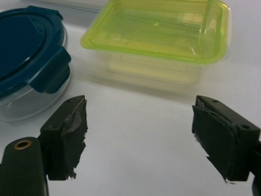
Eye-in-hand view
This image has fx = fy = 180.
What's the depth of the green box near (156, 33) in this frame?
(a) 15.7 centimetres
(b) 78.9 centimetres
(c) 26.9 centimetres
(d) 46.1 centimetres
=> (c) 26.9 centimetres
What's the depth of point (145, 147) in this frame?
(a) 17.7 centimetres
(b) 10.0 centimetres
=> (a) 17.7 centimetres
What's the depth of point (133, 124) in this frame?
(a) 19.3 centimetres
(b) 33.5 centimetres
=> (a) 19.3 centimetres
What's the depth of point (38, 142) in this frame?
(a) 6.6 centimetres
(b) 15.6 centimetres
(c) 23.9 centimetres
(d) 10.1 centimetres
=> (a) 6.6 centimetres
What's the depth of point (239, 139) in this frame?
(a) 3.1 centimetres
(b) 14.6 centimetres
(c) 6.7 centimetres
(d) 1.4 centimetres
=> (c) 6.7 centimetres
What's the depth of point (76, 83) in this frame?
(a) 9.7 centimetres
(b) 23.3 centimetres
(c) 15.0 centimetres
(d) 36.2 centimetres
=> (b) 23.3 centimetres
